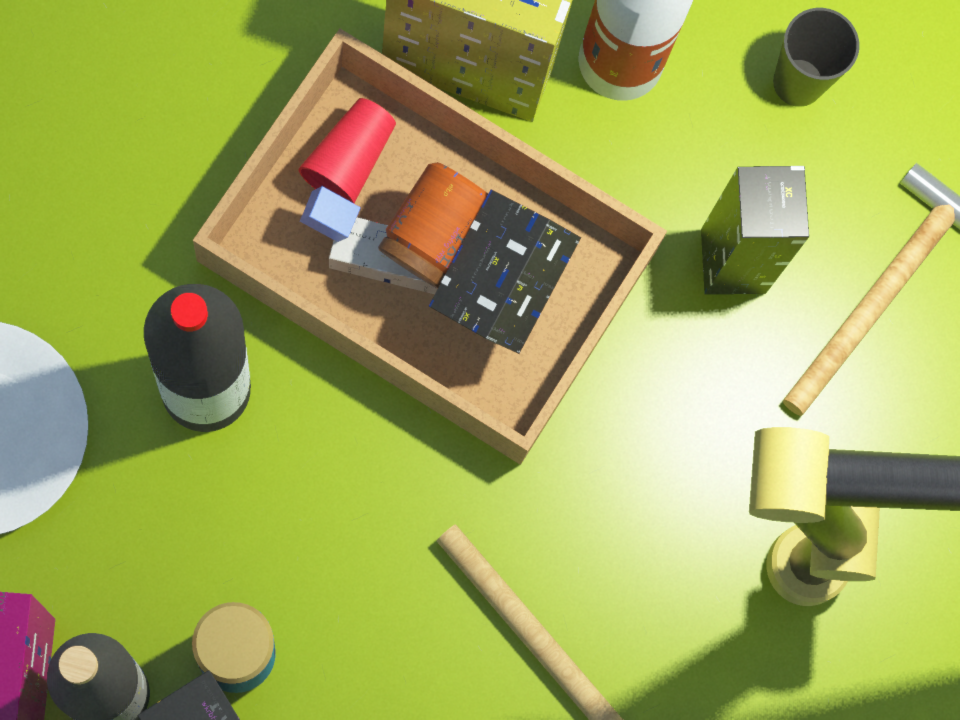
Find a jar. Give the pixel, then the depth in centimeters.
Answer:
(433,223), 215.5 centimeters

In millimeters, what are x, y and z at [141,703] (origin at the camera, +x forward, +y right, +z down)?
(2092, -311, 316)

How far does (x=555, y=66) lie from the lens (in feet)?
7.653

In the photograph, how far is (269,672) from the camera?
7.072 ft

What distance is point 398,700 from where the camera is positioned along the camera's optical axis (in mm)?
2176

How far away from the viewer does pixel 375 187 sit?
90.03 inches

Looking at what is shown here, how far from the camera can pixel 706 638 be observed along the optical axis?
87.04 inches

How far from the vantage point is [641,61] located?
7.282 ft

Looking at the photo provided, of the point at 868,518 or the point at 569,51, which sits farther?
the point at 569,51

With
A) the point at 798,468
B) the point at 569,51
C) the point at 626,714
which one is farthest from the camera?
the point at 569,51

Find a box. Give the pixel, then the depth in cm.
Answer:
(754,229), 209.0 cm

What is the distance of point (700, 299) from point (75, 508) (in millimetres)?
652

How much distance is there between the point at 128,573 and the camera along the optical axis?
218.5 cm

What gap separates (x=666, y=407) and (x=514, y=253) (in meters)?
0.248

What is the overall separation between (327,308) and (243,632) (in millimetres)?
357

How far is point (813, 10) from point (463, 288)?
453mm

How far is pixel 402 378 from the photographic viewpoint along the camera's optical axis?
2197 millimetres

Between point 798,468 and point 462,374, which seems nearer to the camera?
point 798,468

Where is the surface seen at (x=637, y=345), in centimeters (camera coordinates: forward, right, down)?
(227.2, 15.7, -1.4)
